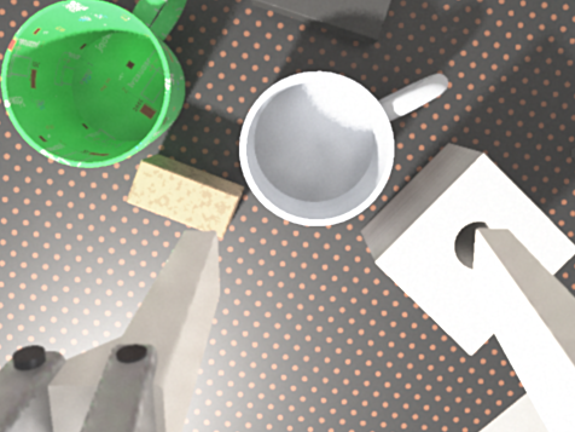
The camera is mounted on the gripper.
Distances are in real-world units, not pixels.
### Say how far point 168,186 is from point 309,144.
9 cm.

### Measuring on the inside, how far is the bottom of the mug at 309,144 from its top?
6 cm.

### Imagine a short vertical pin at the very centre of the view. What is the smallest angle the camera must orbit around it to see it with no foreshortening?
80°.

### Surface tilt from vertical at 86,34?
5°.

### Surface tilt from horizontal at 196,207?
0°.

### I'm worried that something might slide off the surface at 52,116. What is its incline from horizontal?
85°.

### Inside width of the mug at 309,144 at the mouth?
7 cm.

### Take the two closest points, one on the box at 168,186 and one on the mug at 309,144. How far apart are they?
1 cm.

